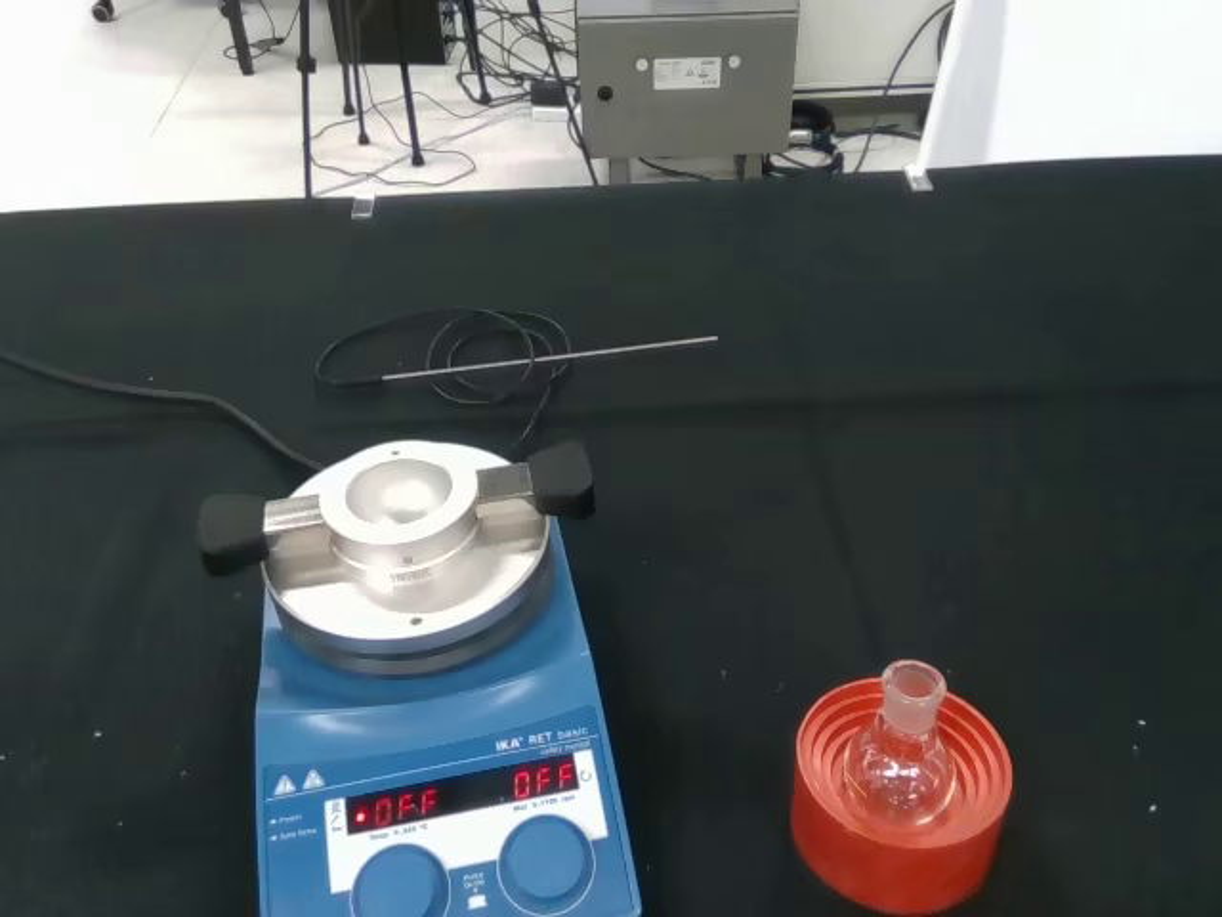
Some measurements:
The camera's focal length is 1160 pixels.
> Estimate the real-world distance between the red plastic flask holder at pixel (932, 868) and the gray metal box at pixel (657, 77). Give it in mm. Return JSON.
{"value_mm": 1931}
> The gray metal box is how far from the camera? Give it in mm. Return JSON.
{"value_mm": 2210}
